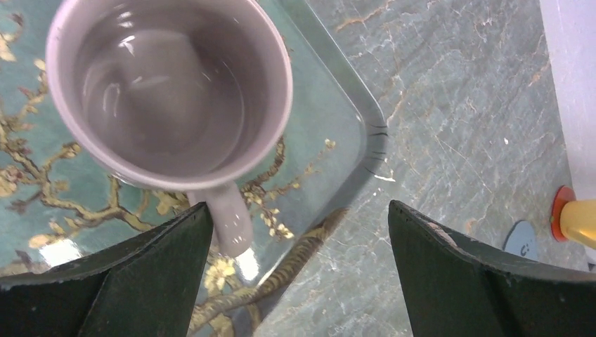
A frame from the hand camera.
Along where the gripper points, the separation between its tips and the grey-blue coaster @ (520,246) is 9.7 cm.
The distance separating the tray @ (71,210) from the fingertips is 13.1 cm.
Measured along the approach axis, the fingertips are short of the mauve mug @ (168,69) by 7.2 cm.
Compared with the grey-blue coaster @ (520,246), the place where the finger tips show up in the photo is higher.
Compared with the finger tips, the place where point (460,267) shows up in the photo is lower.
